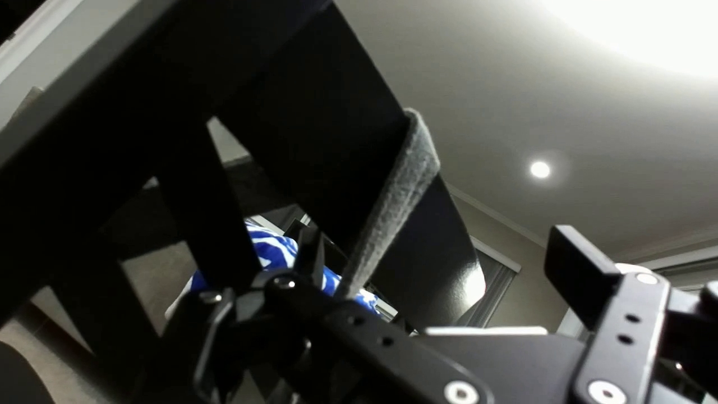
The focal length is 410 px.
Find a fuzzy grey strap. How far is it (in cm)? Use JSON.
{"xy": [398, 197], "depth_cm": 15.5}
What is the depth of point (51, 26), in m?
2.64
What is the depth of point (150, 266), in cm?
149.0
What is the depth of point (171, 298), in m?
1.46
